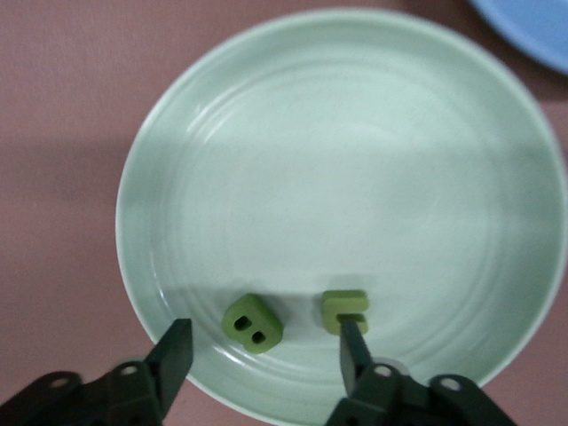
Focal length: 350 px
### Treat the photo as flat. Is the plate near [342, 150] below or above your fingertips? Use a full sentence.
In the photo, the plate near [342, 150] is above the fingertips.

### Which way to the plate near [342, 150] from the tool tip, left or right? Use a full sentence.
In the photo, the plate near [342, 150] is found to the right of the gripper.

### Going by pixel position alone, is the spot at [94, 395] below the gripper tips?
Yes.

